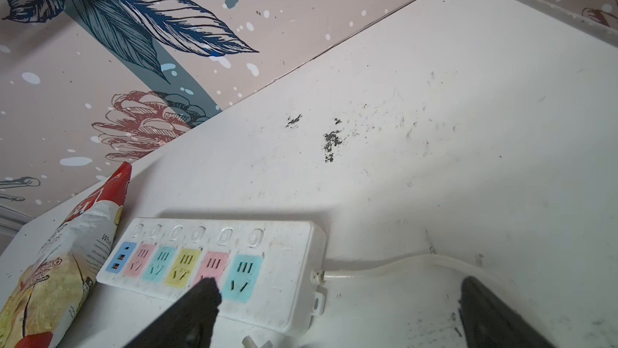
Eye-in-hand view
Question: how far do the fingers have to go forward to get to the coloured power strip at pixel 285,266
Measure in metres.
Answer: 0.077 m

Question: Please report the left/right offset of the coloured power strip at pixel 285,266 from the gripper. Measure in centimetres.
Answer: left 4.1 cm

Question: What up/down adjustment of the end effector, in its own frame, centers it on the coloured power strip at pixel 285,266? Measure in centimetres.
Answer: down 8.2 cm

